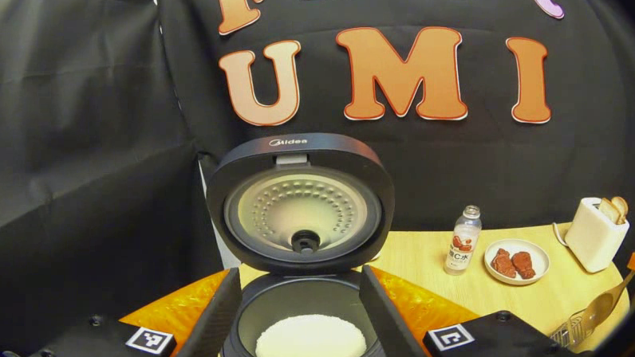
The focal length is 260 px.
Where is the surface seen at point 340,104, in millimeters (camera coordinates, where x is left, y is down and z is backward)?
(-71, -250, -734)

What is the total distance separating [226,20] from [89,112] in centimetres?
62.8

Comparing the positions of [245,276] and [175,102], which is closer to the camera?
[245,276]

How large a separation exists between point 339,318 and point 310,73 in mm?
738

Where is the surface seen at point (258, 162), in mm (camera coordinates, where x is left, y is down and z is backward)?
(62, -18, -261)

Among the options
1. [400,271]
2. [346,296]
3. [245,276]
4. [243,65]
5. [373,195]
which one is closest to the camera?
[373,195]

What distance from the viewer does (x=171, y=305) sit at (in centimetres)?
9.0

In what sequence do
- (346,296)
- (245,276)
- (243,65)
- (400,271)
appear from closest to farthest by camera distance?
(346,296), (400,271), (245,276), (243,65)

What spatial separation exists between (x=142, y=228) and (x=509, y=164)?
3.938ft

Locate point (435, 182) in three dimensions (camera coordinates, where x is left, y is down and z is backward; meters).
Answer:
(-0.362, 0.016, -0.718)

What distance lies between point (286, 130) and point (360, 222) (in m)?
0.584

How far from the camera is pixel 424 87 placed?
61.9 cm

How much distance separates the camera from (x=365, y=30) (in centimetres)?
61.0

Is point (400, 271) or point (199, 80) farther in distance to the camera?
point (199, 80)

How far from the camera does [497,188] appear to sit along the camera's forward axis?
62.9 centimetres

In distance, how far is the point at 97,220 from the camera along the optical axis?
0.537m

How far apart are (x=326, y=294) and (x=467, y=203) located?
0.556 m

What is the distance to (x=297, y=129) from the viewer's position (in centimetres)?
82.8

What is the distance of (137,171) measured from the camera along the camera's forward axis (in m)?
0.711

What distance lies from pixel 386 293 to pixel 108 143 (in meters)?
0.861

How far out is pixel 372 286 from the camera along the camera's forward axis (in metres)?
0.127

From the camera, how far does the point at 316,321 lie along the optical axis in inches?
15.51
